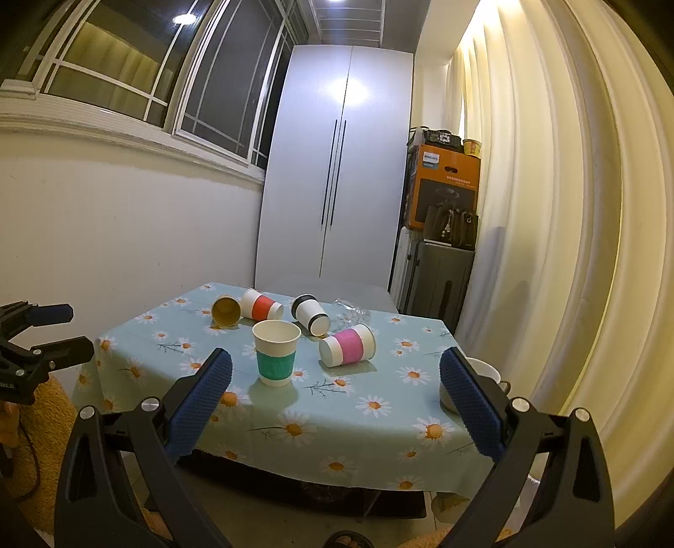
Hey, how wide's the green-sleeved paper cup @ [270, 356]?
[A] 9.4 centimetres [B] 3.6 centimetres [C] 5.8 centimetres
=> [C] 5.8 centimetres
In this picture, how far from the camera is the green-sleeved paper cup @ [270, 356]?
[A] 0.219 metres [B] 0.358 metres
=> [B] 0.358 metres
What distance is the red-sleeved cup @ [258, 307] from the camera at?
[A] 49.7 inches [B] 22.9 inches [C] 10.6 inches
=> [B] 22.9 inches
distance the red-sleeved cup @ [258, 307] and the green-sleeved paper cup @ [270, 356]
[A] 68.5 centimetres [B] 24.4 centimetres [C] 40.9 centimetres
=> [B] 24.4 centimetres
